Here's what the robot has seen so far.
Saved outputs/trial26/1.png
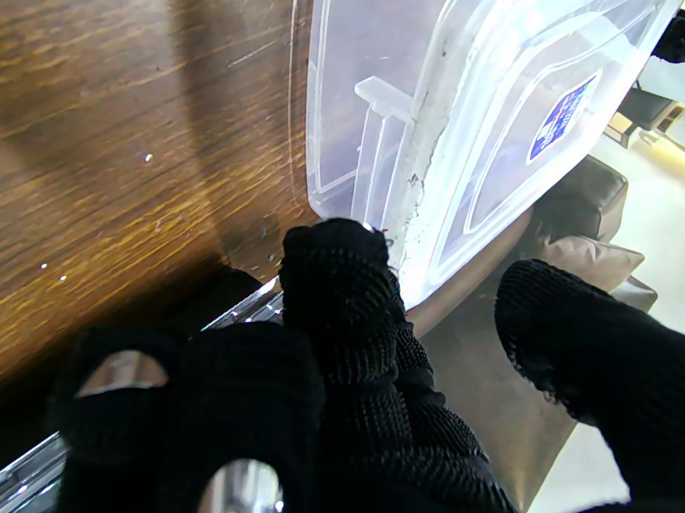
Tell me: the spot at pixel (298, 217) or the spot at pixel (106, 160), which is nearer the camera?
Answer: The spot at pixel (106, 160).
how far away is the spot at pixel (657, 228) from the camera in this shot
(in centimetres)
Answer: Roughly 67.2 centimeters.
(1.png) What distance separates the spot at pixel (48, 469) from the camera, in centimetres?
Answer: Roughly 13.1 centimeters.
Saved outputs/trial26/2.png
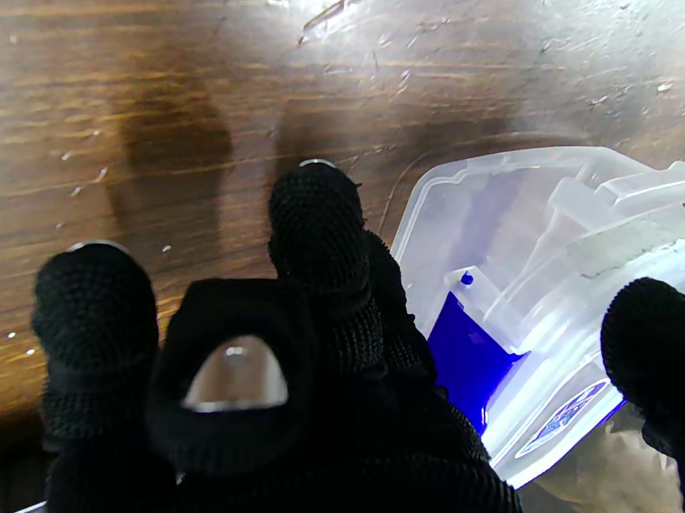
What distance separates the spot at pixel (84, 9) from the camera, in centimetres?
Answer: Roughly 7.5 centimeters.
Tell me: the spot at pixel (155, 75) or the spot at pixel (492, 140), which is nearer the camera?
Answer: The spot at pixel (155, 75).
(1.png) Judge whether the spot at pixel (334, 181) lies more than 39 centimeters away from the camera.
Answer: No.
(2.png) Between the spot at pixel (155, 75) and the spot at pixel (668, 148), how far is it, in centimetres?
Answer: Roughly 26.5 centimeters.
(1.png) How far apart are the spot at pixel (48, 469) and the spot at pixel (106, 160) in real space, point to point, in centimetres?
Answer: Roughly 10.0 centimeters.
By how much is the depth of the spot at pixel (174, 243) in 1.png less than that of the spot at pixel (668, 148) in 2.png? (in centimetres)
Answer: 7.6 centimeters.
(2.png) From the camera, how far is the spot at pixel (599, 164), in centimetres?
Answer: Roughly 20.1 centimeters.
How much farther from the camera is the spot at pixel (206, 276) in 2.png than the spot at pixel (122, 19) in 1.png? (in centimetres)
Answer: 2.8 centimeters.
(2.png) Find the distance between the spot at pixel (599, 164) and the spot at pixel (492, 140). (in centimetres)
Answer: Roughly 7.3 centimeters.
